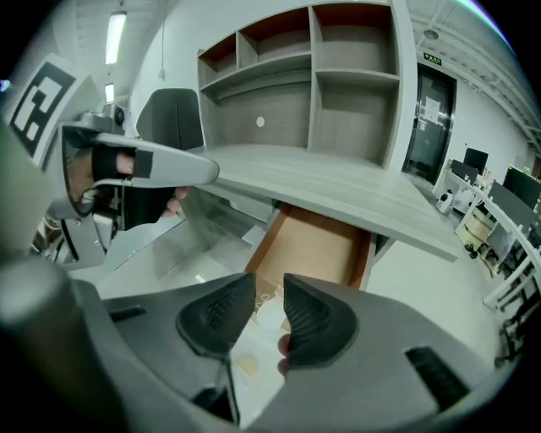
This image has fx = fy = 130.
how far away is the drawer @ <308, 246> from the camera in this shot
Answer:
It's 0.256 metres away.
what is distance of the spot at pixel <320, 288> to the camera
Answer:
Looks like 0.075 metres.
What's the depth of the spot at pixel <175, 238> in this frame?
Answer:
About 0.762 metres from the camera.
